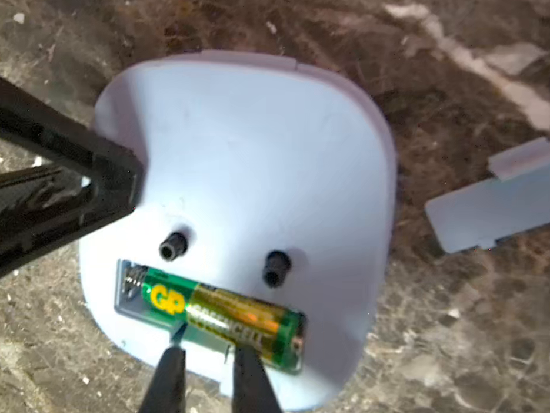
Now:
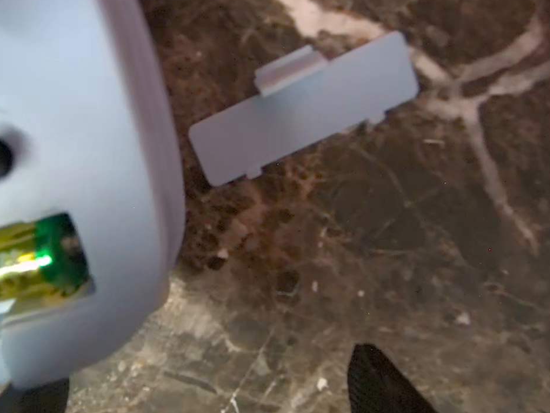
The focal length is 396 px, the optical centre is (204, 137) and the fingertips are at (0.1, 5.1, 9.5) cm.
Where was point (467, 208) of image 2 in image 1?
out of view
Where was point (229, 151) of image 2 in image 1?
[463, 225]
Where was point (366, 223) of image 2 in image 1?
out of view
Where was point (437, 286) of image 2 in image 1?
out of view
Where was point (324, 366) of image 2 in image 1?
out of view
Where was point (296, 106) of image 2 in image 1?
[530, 189]
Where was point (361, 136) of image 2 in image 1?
out of view
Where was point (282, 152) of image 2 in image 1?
[517, 229]
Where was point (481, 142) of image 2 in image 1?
out of view
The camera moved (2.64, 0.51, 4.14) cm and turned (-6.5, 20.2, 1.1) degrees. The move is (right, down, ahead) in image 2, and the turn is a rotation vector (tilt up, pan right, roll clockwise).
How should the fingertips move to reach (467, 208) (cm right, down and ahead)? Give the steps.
Same point in image 1: out of view, so can't triangulate
Depth ≈ 10.8 cm
Right of the camera = (x - centre x) · depth / focal length = (467 - 204) · 10.8 / 396 = 7.2 cm
Down from the camera = (y - centre y) · depth / focal length = (208 - 137) · 10.8 / 396 = 1.9 cm
Offset = (right, down, depth) - fingertips = (7.2, 1.9, 10.8) - (0.1, 5.1, 9.5) = (7.1, -3.2, 1.3) cm
Between the fingers? no
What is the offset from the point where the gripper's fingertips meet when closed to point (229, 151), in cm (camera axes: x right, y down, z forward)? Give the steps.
Same point in image 1: (463, 225)
Lens distortion: small
Corrected for the turn = (463, 225) rotated by (6.5, -20.2, -1.1) degrees = (294, 166)
Shift in x = 294 - 229 = 65 px
Pixels from centre = 294 - 204 = 90 px
Depth = (focal length · move right - pixels from centre · move ahead) / shift = (396 · 2.64 - 90 · 4.14) / 65 = (1045.44 - 372.6) / 65 = 672.84 / 65 = 10.4 cm
Right of the camera = (x - centre x) · depth / focal length = (229 - 204) · 10.4 / 396 = 0.7 cm
Down from the camera = (y - centre y) · depth / focal length = (151 - 137) · 10.4 / 396 = 0.4 cm
Offset = (right, down, depth) - fingertips = (0.7, 0.4, 10.4) - (0.1, 5.1, 9.5) = (0.6, -4.7, 0.9) cm
Between the fingers? no
